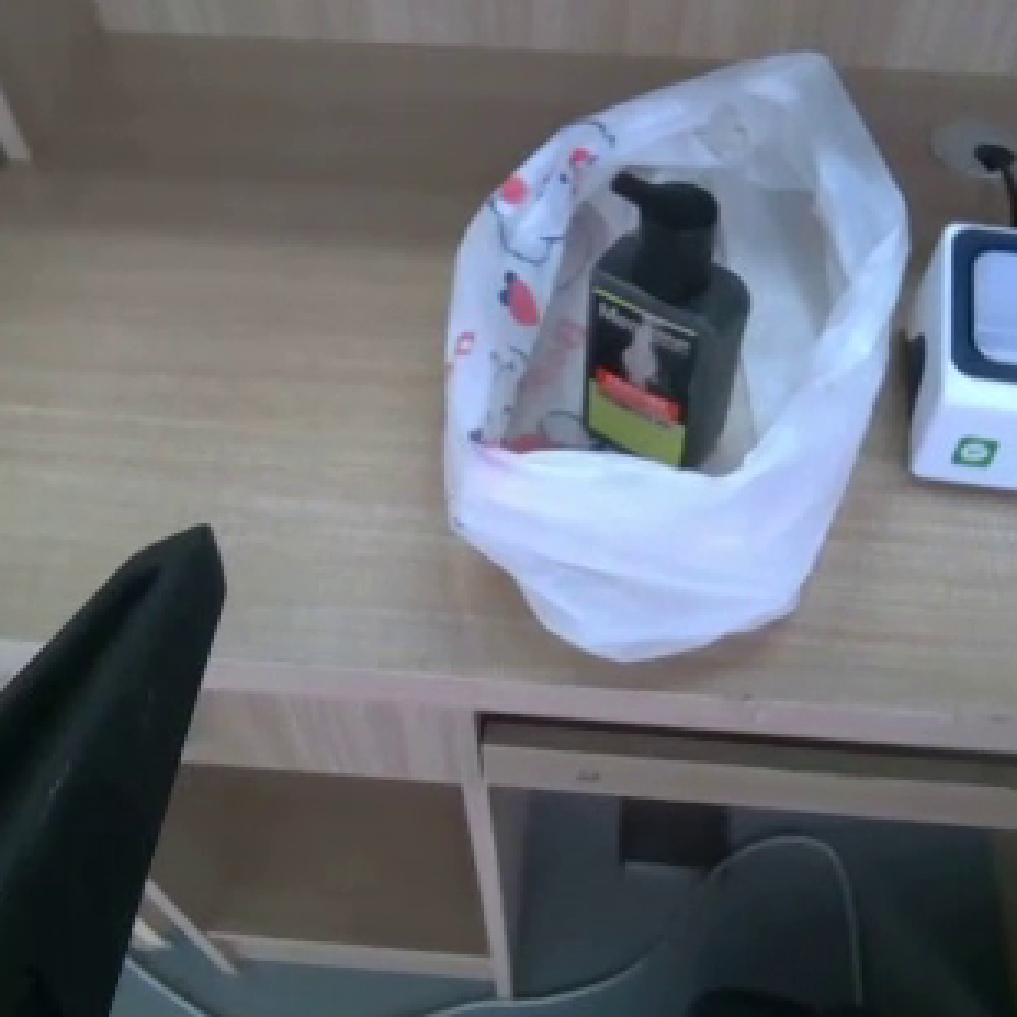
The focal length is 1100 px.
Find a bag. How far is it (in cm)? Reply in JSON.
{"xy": [656, 554], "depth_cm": 41.3}
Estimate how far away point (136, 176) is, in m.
0.639
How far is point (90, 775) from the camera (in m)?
0.094
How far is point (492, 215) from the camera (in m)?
0.539
